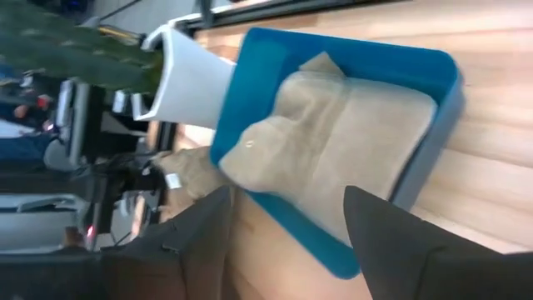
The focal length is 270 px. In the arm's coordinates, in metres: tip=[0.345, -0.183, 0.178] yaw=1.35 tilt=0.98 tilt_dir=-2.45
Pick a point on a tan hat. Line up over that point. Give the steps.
Tan hat: at (350, 142)
Where the gripper would land: (443, 199)
Gap right in the image ≈ -0.039 m
Gap up in the image ≈ 0.045 m
Image right, in the arm's axes = (cos(yaw), sin(yaw)) = (cos(1.35), sin(1.35)) = (0.219, 0.976)
Image up, in the arm's axes = (-sin(yaw), cos(yaw)) = (-0.976, 0.219)
Move = gap right × image right + gap up × image up = -0.039 × (0.219, 0.976) + 0.045 × (-0.976, 0.219) = (-0.052, -0.028) m
New position = tip + move = (0.345, -0.183) + (-0.052, -0.028) = (0.293, -0.211) m
Distance to move = √((-0.052)² + (-0.028)²) = 0.059 m
Lined up already (within 0.02 m)? 0.059 ≥ 0.02, so no
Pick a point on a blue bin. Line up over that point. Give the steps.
Blue bin: at (358, 46)
Where the gripper would land: (443, 199)
Gap right in the image ≈ -0.030 m
Gap up in the image ≈ 0.129 m
Image right, in the arm's axes = (cos(yaw), sin(yaw)) = (cos(1.35), sin(1.35)) = (0.219, 0.976)
Image up, in the arm's axes = (-sin(yaw), cos(yaw)) = (-0.976, 0.219)
Move = gap right × image right + gap up × image up = -0.030 × (0.219, 0.976) + 0.129 × (-0.976, 0.219) = (-0.132, -0.001) m
New position = tip + move = (0.345, -0.183) + (-0.132, -0.001) = (0.213, -0.184) m
Distance to move = √((-0.132)² + (-0.001)²) = 0.132 m
Lined up already (within 0.02 m)? 0.132 ≥ 0.02, so no
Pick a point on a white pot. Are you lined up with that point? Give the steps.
White pot: at (187, 75)
Where the gripper would land: (443, 199)
Gap right in the image ≈ -0.240 m
Gap up in the image ≈ 0.161 m
Image right, in the arm's axes = (cos(yaw), sin(yaw)) = (cos(1.35), sin(1.35)) = (0.219, 0.976)
Image up, in the arm's axes = (-sin(yaw), cos(yaw)) = (-0.976, 0.219)
Move = gap right × image right + gap up × image up = -0.240 × (0.219, 0.976) + 0.161 × (-0.976, 0.219) = (-0.210, -0.199) m
New position = tip + move = (0.345, -0.183) + (-0.210, -0.199) = (0.135, -0.382) m
Distance to move = √((-0.210)² + (-0.199)²) = 0.289 m
Lined up (within 0.02 m)? 0.289 ≥ 0.02, so no
